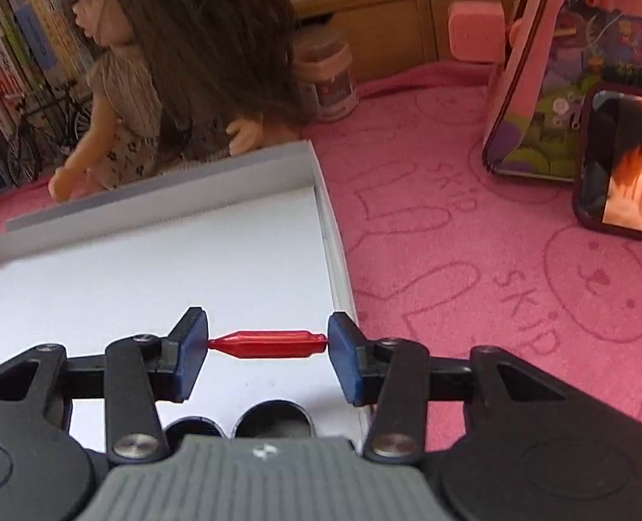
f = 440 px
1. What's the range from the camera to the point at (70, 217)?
Somewhere near 28.6 centimetres.
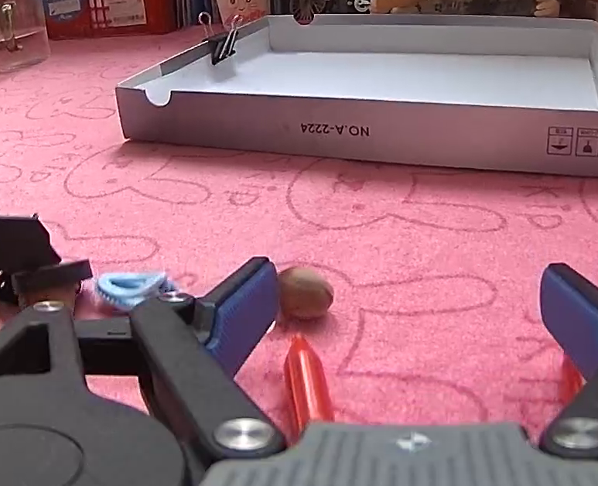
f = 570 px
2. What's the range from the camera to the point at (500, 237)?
Somewhere near 22.8 centimetres.
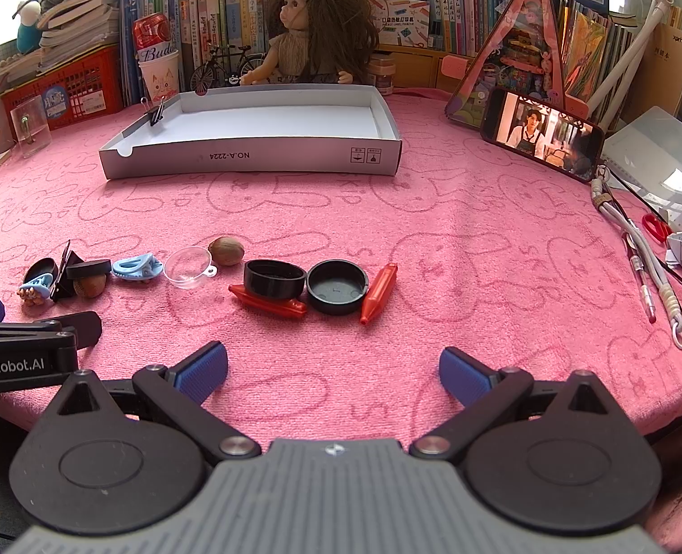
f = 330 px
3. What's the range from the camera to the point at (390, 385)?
Somewhere near 15.1 centimetres.
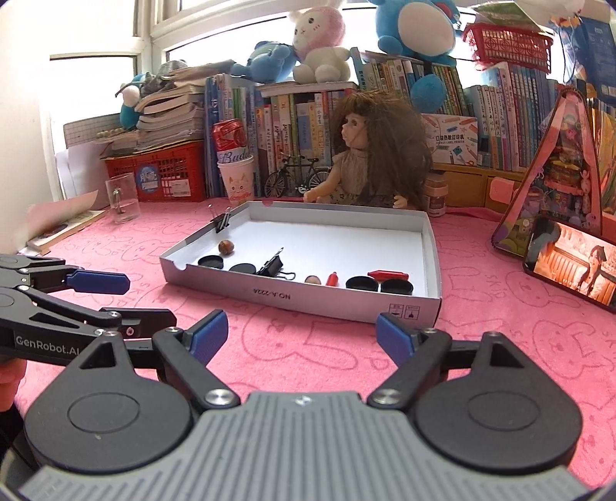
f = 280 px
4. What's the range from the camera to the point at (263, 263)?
Somewhere near 35.4 centimetres.
